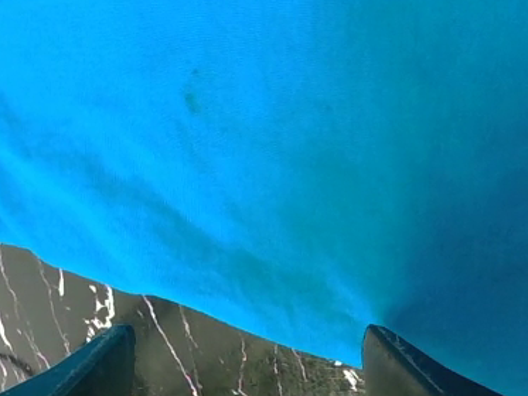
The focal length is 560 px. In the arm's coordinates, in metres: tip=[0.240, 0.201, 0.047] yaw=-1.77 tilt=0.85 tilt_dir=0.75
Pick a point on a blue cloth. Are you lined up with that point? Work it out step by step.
Blue cloth: at (309, 133)
Going straight down, the gripper lands at: (315, 300)
Gap right in the picture ≈ -0.004 m
Gap up in the picture ≈ 0.049 m
Picture right, in the arm's axes = (cos(yaw), sin(yaw)) = (cos(-1.77), sin(-1.77)) = (-0.198, -0.980)
Picture up, in the arm's axes = (-sin(yaw), cos(yaw)) = (0.980, -0.198)
Move = gap right * picture right + gap up * picture up = -0.004 * (-0.198, -0.980) + 0.049 * (0.980, -0.198) = (0.049, -0.006) m
Goal = tip + move = (0.240, 0.201) + (0.049, -0.006) = (0.289, 0.195) m
Length of the move = sqrt(0.049^2 + (-0.006)^2) = 0.049 m
Lined up (within 0.02 m)? 0.049 >= 0.02, so no
